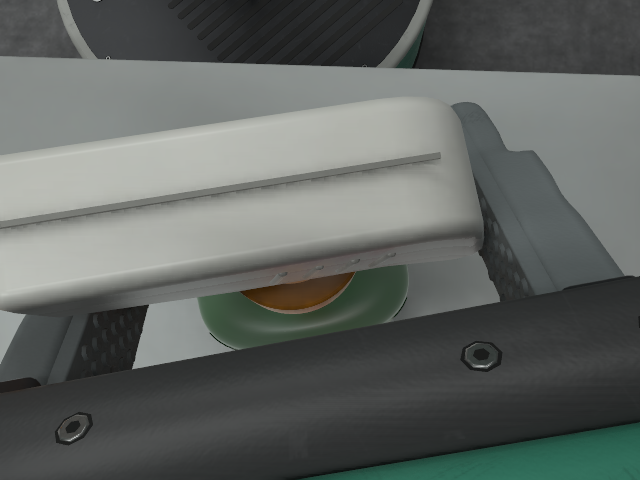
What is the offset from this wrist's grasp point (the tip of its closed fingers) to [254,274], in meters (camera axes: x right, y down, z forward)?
(-0.004, 0.024, -0.069)

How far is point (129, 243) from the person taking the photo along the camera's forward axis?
8.8cm

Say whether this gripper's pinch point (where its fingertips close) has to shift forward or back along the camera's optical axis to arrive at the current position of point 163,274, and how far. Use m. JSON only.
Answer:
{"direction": "back", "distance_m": 0.075}

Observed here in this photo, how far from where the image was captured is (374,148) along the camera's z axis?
93 mm

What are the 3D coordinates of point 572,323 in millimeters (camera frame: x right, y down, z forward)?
(30, 10, 73)

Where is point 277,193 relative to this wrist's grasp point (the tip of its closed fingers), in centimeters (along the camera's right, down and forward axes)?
(0.0, 1.2, -7.3)

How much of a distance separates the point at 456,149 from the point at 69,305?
65mm

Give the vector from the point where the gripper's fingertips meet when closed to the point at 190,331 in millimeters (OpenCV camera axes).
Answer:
(-63, 68, 164)

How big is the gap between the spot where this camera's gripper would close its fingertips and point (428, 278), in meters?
0.181

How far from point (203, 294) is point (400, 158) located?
44 millimetres

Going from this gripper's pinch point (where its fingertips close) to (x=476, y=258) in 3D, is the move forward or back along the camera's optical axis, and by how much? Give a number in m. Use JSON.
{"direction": "forward", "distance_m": 0.165}

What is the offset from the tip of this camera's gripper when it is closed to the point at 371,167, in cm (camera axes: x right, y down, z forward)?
(1.4, 0.8, -7.3)

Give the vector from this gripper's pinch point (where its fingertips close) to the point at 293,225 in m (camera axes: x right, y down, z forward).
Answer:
(0.002, 0.016, -0.073)

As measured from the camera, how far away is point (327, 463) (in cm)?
6.5

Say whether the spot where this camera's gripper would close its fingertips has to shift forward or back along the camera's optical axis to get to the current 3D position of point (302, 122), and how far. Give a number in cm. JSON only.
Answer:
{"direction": "back", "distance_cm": 7.1}

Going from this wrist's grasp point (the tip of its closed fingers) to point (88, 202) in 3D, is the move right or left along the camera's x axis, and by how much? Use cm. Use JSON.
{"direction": "left", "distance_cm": 2.7}

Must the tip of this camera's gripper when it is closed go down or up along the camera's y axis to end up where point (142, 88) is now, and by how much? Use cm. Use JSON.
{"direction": "up", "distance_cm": 6.9}

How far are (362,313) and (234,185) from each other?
0.125 metres

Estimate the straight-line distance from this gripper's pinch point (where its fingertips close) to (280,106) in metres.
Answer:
0.193

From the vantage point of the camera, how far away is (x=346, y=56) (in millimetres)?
863
